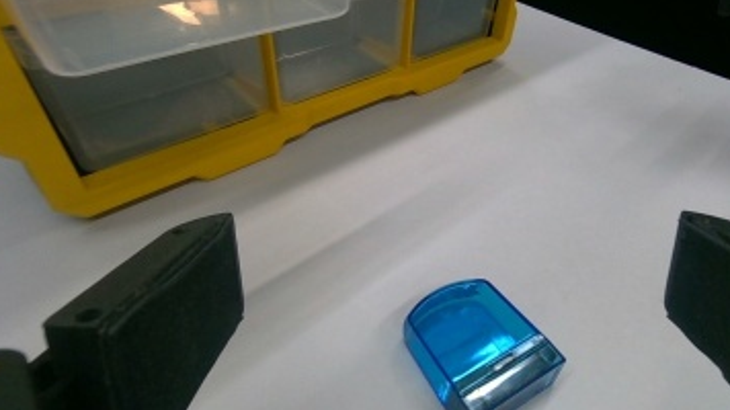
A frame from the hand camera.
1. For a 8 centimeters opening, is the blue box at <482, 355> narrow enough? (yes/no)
yes
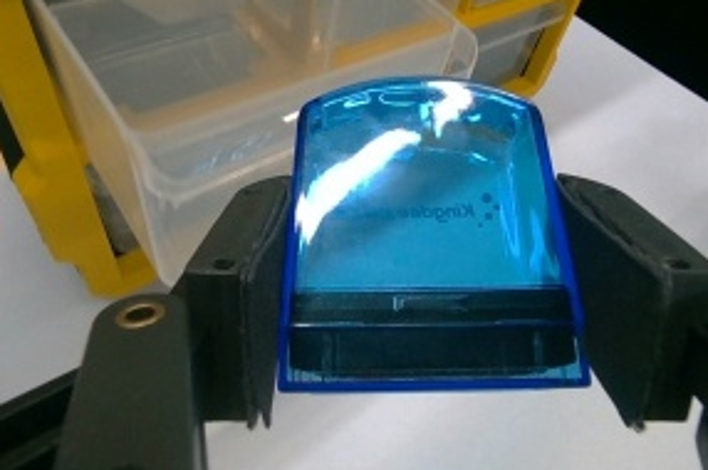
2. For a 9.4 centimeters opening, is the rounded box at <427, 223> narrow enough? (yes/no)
yes
